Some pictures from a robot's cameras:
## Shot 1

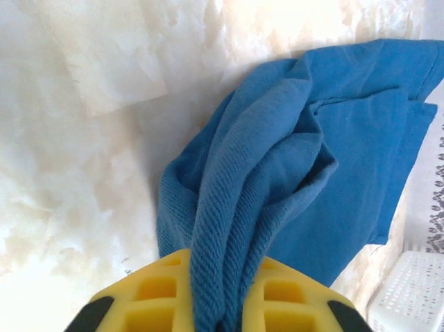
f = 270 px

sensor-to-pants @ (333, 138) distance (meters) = 0.28
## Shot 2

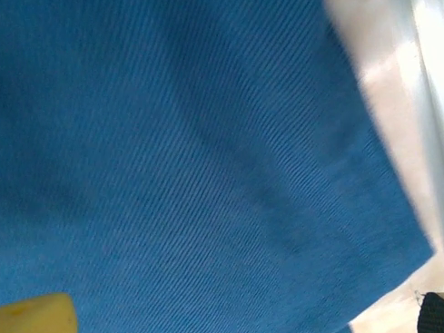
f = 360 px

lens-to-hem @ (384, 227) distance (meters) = 0.14
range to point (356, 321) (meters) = 0.18
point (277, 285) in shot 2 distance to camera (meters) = 0.14
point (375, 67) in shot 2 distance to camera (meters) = 0.11
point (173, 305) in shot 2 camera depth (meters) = 0.14
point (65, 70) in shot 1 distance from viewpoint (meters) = 0.13
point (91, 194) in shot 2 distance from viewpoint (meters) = 0.11
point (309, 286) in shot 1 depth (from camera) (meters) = 0.07
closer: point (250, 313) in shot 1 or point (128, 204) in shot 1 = point (250, 313) in shot 1
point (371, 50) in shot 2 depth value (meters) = 0.10
